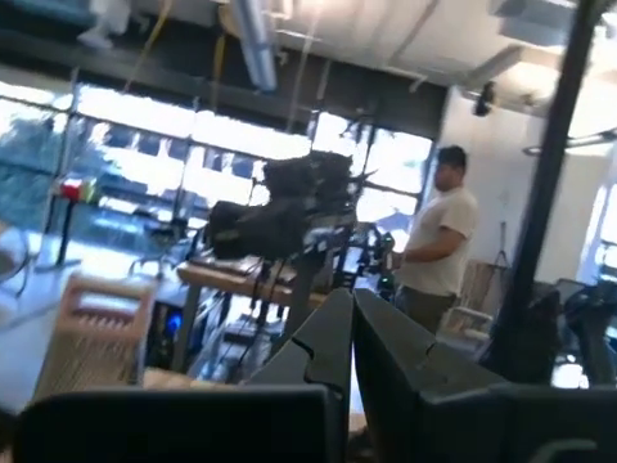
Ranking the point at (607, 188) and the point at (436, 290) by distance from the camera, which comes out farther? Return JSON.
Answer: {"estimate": "point at (607, 188)"}
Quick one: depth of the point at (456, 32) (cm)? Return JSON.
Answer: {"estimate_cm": 361}
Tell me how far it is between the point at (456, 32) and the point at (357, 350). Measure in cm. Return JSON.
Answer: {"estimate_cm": 414}
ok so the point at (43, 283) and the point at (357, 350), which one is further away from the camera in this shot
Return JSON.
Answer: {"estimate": "point at (43, 283)"}
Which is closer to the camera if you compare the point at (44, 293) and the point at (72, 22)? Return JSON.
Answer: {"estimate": "point at (44, 293)"}
